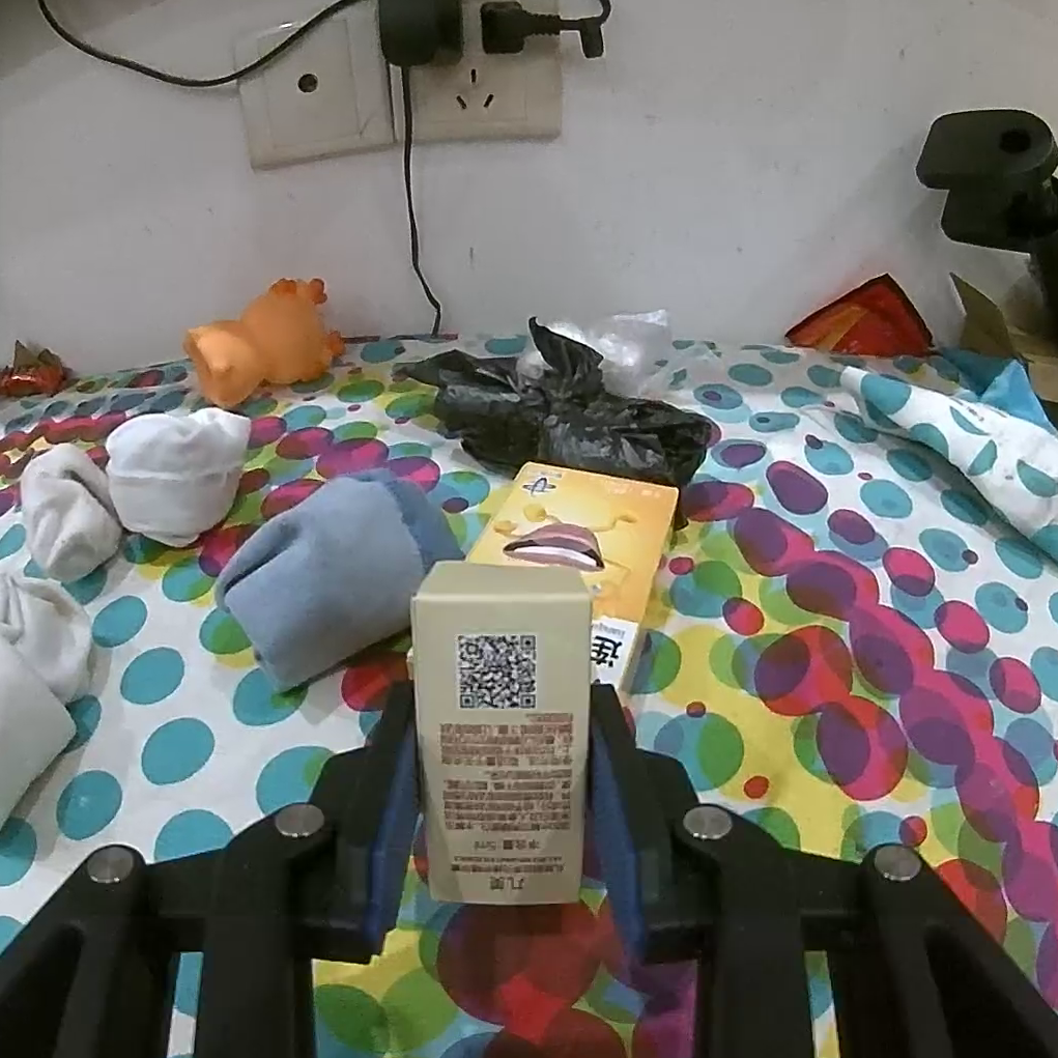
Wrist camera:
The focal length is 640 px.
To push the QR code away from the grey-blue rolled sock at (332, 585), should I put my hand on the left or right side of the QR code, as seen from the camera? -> Left.
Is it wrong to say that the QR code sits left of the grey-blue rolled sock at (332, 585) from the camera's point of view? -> Yes.
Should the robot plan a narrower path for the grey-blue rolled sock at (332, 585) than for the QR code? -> No.
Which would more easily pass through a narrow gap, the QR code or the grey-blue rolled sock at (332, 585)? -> The QR code.
